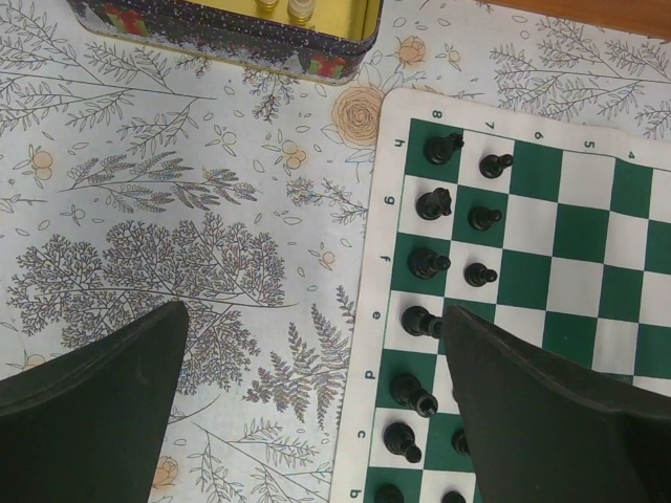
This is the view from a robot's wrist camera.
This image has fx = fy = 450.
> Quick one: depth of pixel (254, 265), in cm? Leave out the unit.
27.1
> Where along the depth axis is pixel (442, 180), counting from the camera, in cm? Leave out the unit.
29.4
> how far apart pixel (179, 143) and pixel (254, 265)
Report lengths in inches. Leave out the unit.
3.3
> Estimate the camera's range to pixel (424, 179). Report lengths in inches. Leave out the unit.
11.5
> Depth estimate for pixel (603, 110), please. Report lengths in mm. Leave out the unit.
320
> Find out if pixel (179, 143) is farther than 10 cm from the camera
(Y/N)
Y
